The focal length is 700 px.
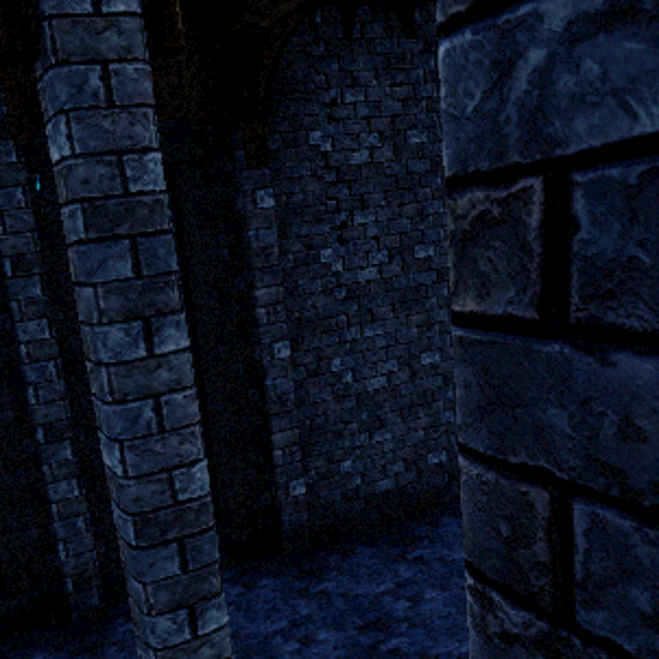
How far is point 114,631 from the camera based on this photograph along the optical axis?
7.93m

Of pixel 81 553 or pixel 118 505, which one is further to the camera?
pixel 81 553

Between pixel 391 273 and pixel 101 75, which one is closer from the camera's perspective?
pixel 101 75

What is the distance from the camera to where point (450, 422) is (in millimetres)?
10947

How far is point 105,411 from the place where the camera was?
350 cm

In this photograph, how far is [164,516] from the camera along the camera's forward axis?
360 cm

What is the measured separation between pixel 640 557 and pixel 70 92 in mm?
3157

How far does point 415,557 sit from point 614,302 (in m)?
9.13

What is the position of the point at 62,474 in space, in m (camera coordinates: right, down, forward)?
(-3.19, 1.73, 7.82)

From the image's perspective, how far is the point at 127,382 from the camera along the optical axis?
11.3 ft

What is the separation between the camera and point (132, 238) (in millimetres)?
3423

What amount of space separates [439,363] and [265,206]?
3651 millimetres

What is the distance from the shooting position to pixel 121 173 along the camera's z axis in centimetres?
338

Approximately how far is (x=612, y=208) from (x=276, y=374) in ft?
27.8

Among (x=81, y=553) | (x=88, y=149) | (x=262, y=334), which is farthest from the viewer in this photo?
(x=262, y=334)

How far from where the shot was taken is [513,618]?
1081 mm

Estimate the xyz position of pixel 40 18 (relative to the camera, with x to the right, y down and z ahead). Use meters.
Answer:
(-1.35, -1.43, 3.20)

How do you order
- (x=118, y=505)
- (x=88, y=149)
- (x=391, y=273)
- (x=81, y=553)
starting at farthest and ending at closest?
1. (x=391, y=273)
2. (x=81, y=553)
3. (x=118, y=505)
4. (x=88, y=149)

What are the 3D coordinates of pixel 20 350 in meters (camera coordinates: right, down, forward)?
(-3.51, 0.24, 7.49)

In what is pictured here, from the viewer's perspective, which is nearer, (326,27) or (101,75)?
(101,75)

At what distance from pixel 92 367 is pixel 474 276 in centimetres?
293

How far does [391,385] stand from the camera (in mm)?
10312

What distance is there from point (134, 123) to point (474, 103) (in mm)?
2743
